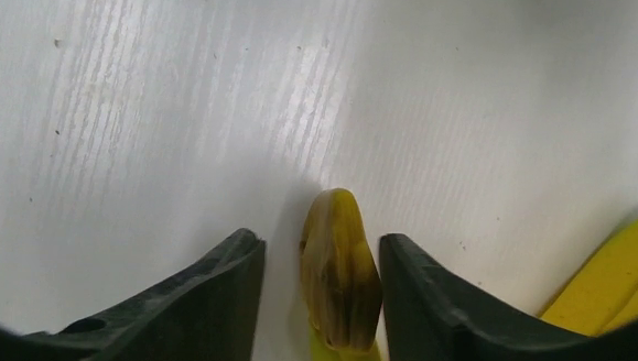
Checking: how far is point <549, 204> from my camera right now?
20.2cm
Checking: how far is point <108, 303> from my camera right now?
16.9cm
Checking: how far is point <52, 69> from my camera right now?
15.8cm
Checking: how far is point <46, 272> from my camera right now?
16.4cm
Checking: how far is point <526, 141> from my camera right now?
19.7cm
Checking: how far is point <268, 75> from my camera right now?
17.3cm
Need depth of point <72, 254> from the camera.
16.5cm
Between point <72, 254> and point <108, 303>, how far is it?
2.1cm
